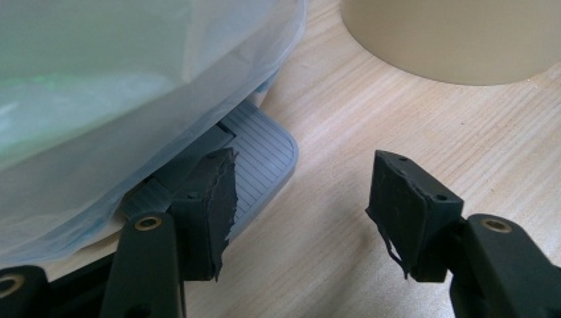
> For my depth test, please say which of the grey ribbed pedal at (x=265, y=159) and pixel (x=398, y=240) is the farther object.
the grey ribbed pedal at (x=265, y=159)
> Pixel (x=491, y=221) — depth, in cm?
6.6 centimeters
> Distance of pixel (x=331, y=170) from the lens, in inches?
5.3 inches
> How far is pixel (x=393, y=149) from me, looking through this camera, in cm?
13.9 centimeters
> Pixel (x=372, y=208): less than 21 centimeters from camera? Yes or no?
yes
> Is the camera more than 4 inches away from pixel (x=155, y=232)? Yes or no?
no
